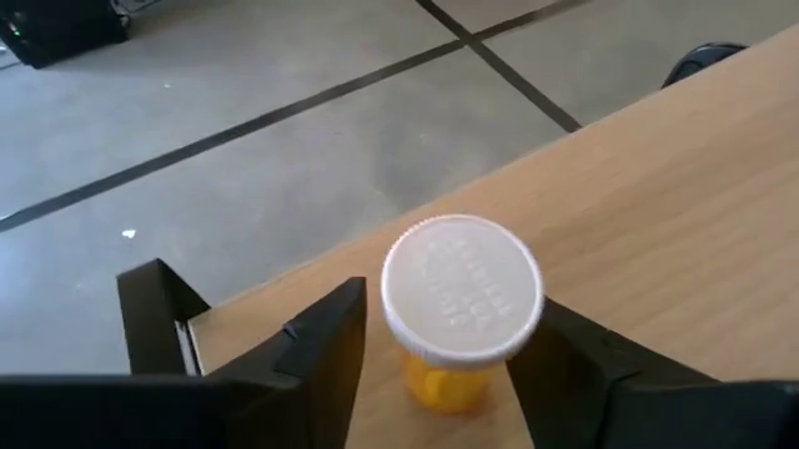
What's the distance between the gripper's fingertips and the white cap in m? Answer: 0.040 m
